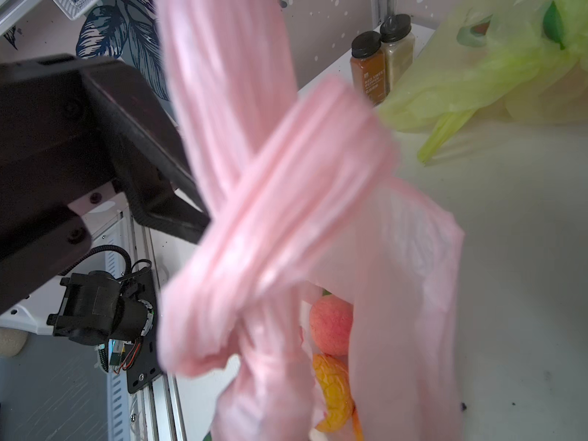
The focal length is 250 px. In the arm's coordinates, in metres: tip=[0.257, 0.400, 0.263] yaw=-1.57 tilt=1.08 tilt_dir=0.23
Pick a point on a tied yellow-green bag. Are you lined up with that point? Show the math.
Tied yellow-green bag: at (522, 57)
Where the gripper would land, going straight down: (346, 381)
Error right in the image ≈ 0.207 m
Error up in the image ≈ 0.223 m
Image right, in the arm's axes = (cos(yaw), sin(yaw)) = (cos(-1.57), sin(-1.57)) = (0.001, -1.000)
Image up, in the arm's axes = (-sin(yaw), cos(yaw)) = (1.000, 0.001)
Move = error right · image right + error up · image up = 0.207 · (0.001, -1.000) + 0.223 · (1.000, 0.001) = (0.223, -0.207) m
Goal = tip + move = (0.257, 0.400) + (0.223, -0.207) = (0.480, 0.193) m
Distance to move = √(0.223² + (-0.207)²) = 0.304 m
Lined up (within 0.02 m)? 0.304 ≥ 0.02, so no
